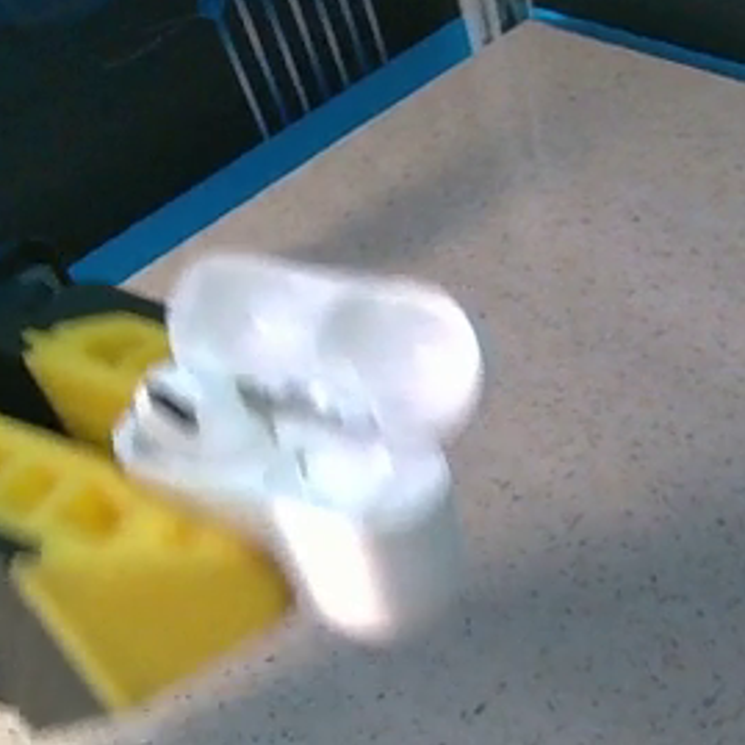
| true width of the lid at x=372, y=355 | 2.3 cm. |
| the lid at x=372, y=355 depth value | 16.6 cm. |
